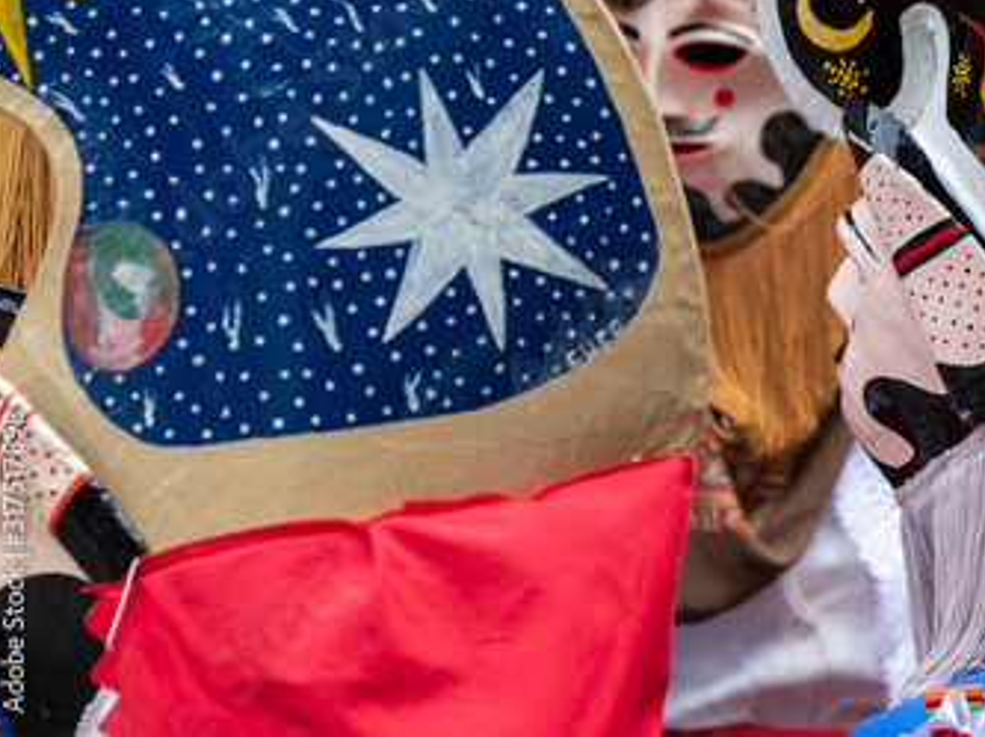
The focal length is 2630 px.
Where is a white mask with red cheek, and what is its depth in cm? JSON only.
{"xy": [912, 306], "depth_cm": 191.1}
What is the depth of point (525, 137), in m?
2.018
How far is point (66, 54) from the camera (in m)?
1.988
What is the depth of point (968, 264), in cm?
186.6
